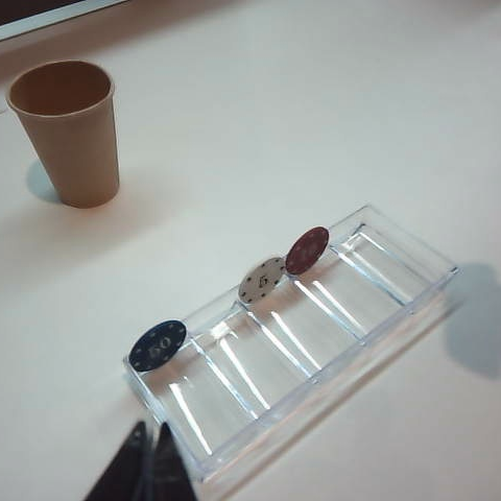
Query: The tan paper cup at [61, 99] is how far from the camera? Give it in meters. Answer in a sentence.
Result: The range from the camera to the tan paper cup at [61, 99] is 0.365 m.
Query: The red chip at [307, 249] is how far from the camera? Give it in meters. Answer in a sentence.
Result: The range from the camera to the red chip at [307, 249] is 0.317 m.
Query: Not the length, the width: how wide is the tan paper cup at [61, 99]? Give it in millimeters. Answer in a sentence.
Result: Side to side, the width of the tan paper cup at [61, 99] is about 63 mm.
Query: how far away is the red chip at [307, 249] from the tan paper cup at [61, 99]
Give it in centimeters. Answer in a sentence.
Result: The straight-line distance between the tan paper cup at [61, 99] and the red chip at [307, 249] is 21.8 cm.
